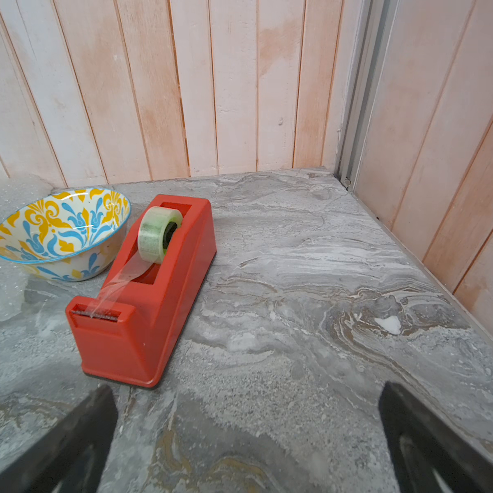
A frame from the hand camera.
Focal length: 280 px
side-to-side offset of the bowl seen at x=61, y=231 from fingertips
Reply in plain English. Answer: Maybe 8.5 inches to the left.
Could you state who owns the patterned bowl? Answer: The photo does not show who owns the bowl, so I cannot tell.
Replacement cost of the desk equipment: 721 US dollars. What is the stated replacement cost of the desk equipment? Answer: 721 US dollars
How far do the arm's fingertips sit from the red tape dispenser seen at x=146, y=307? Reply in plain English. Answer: 5.0 inches from the fingertips.
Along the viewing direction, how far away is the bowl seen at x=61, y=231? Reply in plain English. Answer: Its depth is about 12.2 inches.
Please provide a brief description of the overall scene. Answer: A red tape dispenser holding a roll of clear tape stands on a grey, marble-patterned surface, beside a bowl decorated with yellow and blue motifs. Pale planked panels enclose the surface at the back and on the right. Two dark, blurred gripper fingers are visible at the lower edge of the image.
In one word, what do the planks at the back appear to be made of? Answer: Wood
